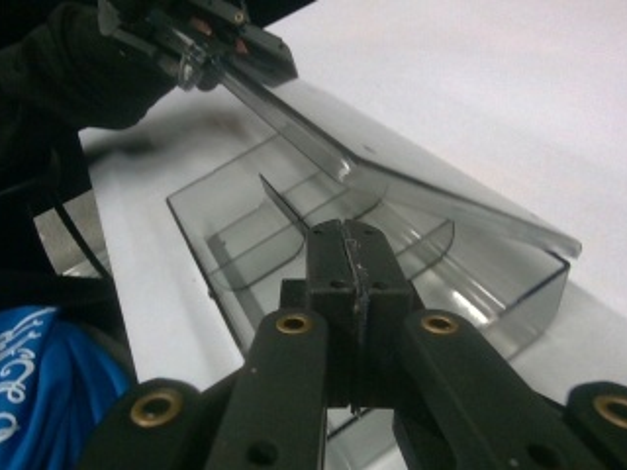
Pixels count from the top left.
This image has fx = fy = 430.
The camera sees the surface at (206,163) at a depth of 0.361 m.
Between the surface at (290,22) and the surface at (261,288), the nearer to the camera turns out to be the surface at (261,288).
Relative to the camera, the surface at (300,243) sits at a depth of 0.258 m.
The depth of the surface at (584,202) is 0.230 m.
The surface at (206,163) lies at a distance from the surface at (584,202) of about 0.273 m.
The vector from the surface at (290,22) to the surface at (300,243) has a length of 0.393 m.
